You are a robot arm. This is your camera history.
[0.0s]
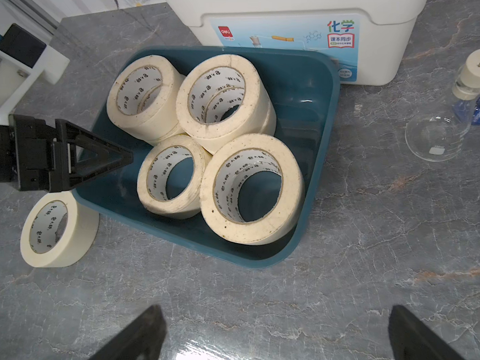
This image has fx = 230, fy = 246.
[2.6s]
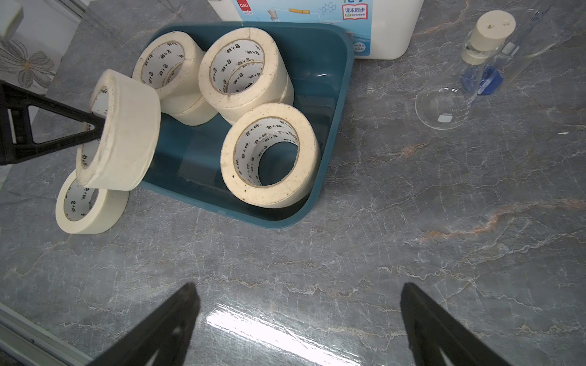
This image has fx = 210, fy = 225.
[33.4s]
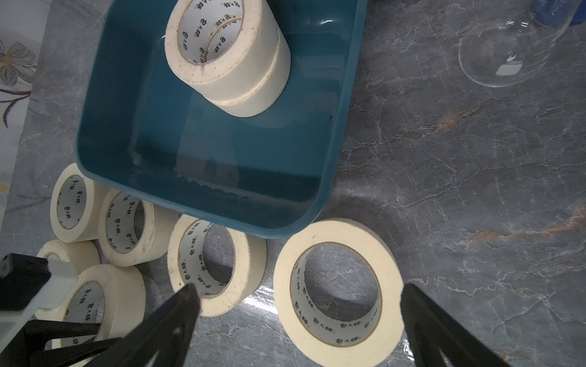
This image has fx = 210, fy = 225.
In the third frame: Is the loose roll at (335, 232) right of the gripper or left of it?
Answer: right
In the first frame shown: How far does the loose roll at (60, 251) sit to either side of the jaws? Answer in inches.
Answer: left: 13.0
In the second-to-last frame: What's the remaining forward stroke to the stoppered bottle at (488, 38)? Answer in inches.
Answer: 5.1
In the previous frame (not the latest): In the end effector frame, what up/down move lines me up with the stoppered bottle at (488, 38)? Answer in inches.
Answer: up: 4.2
